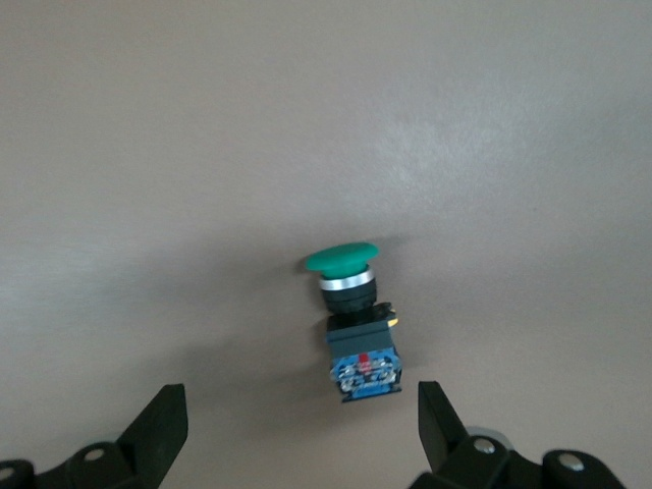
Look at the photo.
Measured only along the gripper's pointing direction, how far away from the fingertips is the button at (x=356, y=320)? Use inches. 1.4in
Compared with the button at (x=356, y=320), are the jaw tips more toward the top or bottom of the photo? Bottom
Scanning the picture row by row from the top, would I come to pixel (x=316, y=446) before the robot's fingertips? No
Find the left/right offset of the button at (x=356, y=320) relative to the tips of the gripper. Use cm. Right: 2.5cm
